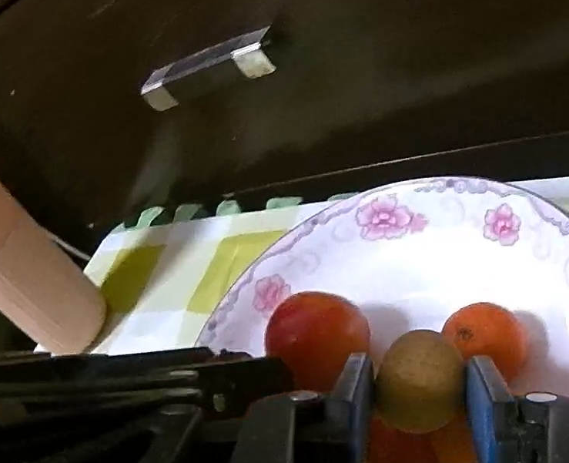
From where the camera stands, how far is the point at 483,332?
186 mm

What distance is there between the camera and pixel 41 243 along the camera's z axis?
0.344 metres

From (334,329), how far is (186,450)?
0.137 meters

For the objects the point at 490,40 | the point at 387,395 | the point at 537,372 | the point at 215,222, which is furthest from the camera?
the point at 215,222

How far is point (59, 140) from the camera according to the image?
433mm

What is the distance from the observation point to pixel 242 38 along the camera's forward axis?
308mm

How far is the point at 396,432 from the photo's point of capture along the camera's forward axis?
182mm

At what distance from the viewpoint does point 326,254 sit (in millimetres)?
277

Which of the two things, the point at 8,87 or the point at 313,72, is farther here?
the point at 8,87

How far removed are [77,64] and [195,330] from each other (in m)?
0.196

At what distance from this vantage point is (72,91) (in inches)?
15.25

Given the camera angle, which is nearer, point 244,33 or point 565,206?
point 565,206

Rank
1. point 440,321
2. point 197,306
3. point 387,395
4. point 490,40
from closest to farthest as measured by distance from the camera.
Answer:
point 387,395 < point 440,321 < point 490,40 < point 197,306

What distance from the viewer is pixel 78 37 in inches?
13.67

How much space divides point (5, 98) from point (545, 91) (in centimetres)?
39.2

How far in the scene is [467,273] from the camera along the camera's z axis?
0.775ft

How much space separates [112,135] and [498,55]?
275 mm

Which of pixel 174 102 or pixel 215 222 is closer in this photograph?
pixel 174 102

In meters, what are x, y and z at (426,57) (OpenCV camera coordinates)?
(0.072, -0.092, 0.287)

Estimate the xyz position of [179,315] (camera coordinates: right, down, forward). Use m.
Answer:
(-0.064, 0.050, 0.341)

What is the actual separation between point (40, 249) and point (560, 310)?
29.8 cm

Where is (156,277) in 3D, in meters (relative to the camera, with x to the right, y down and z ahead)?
(-0.087, 0.031, 0.383)

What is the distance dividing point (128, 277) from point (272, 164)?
132mm
